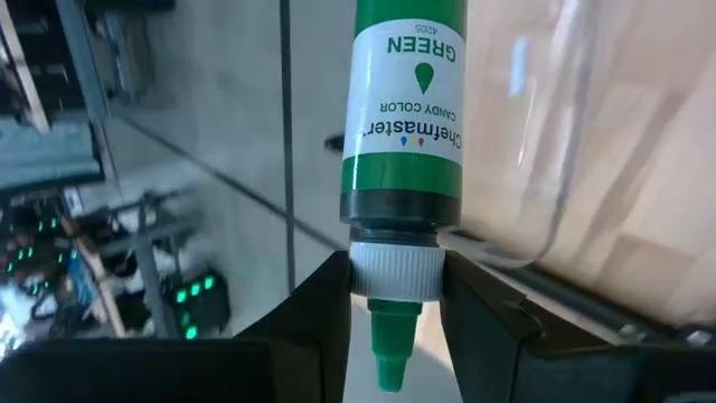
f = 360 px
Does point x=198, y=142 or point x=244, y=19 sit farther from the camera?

point x=198, y=142

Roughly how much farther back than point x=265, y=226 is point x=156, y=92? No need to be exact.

0.5 m

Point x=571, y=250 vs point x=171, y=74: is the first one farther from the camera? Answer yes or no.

no

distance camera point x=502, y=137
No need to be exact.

0.3 m

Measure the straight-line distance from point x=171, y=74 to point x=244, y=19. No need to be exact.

1.1 m

